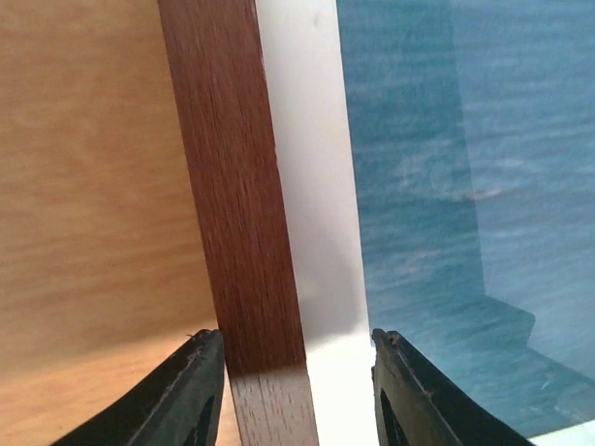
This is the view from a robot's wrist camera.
pixel (244,438) distance from lens = 4.3 in
pixel (23,215) distance from lens = 3.8 in
pixel (166,59) distance from lens = 3.7 in
pixel (136,292) distance from lens = 4.1 in
pixel (429,80) distance from lens = 4.2 in
pixel (579,355) distance from lens = 5.2 in
pixel (561,100) depth value = 4.5 in
